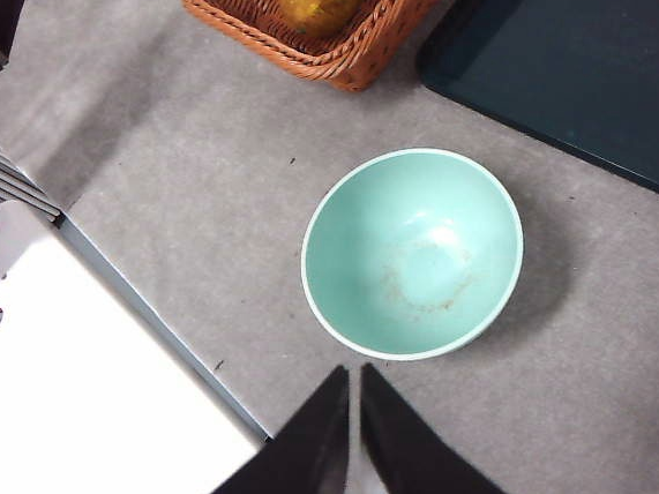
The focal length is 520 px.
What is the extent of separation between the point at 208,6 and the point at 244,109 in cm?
7.8

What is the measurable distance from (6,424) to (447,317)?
345 mm

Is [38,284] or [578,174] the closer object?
[578,174]

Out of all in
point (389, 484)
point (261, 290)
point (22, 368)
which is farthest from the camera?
point (22, 368)

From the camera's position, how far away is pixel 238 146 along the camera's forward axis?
16.67 inches

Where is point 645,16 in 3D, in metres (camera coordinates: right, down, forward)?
(0.201, -0.147, 0.326)

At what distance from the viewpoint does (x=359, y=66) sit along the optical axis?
1.179ft

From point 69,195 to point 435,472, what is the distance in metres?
0.478

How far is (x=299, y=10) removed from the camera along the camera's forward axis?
1.276ft

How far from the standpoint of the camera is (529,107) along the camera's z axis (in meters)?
0.334

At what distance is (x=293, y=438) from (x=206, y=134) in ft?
1.277

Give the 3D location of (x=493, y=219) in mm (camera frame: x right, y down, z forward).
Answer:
(90, -15, 281)

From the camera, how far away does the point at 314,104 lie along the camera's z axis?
409 mm

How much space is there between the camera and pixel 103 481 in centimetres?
35.5

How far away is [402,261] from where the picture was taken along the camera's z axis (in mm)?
331

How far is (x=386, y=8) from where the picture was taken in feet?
1.100

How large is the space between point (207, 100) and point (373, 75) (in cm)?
15.4

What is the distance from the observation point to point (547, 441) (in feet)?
0.868

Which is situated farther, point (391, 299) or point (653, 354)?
point (391, 299)

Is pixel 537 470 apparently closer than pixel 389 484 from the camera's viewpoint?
No

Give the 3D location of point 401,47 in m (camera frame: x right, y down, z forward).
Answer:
(0.054, -0.151, 0.397)

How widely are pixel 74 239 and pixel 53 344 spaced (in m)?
0.093

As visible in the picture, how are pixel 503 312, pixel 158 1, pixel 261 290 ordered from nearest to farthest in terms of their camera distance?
pixel 503 312
pixel 261 290
pixel 158 1
